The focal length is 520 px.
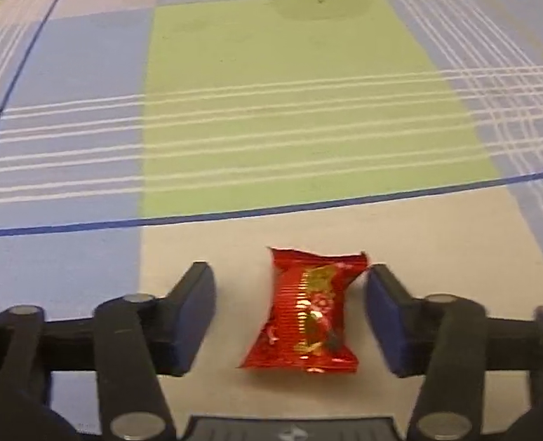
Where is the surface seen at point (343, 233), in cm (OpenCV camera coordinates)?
(2.6, 0.5, 19.3)

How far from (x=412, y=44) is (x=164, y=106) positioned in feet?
0.465

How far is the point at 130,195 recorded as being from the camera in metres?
0.207

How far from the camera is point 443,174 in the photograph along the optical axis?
21.1 cm

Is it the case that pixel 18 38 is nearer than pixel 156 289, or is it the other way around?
pixel 156 289

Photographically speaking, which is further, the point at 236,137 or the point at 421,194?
the point at 236,137

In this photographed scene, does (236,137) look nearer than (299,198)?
No

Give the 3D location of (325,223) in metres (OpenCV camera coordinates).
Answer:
(0.020, 0.001, 0.196)

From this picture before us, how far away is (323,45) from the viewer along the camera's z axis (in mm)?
277

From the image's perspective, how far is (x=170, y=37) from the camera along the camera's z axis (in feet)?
0.936

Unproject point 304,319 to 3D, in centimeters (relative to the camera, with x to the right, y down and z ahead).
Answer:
(0.9, 2.8, 14.8)

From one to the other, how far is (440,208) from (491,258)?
2.9 centimetres

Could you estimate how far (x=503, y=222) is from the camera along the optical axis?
7.58 inches

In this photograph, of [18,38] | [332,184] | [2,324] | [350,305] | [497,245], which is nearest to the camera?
[2,324]

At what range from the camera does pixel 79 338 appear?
93 mm

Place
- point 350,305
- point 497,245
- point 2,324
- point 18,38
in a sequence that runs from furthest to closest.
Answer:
point 18,38, point 497,245, point 350,305, point 2,324

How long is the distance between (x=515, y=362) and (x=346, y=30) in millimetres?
239

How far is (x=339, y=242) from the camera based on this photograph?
0.190 m

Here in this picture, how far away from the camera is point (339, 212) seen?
19.9 centimetres

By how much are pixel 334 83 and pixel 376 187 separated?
0.235ft

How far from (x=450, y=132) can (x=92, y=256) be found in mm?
162

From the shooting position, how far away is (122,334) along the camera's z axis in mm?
90

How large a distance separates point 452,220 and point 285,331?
3.39 inches
